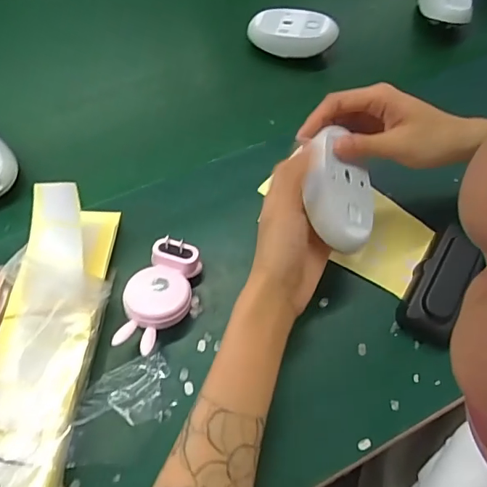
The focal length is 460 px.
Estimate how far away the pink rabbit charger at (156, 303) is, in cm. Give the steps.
Edge pixels: (183, 240), (142, 356)
Actual size ≈ 10.1 cm
Apparent size = √((183 − 142)² + (356 − 240)²) = 123 px
Depth = focal length × actual size ÷ apparent size = 460 × 10.1 ÷ 123 = 37.8 cm
